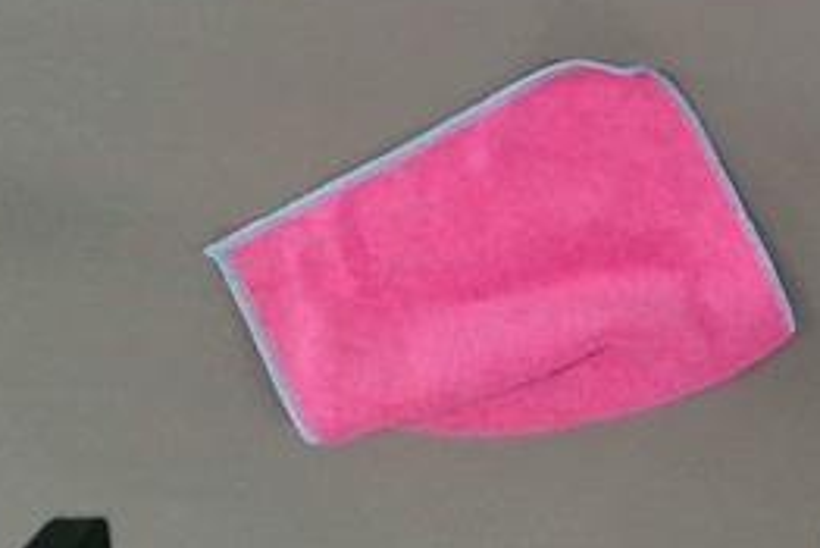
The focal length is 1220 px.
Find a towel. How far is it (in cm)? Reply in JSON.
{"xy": [549, 264], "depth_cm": 57.5}
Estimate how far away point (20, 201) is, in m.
0.58
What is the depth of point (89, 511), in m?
0.62
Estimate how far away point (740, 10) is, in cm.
54.8
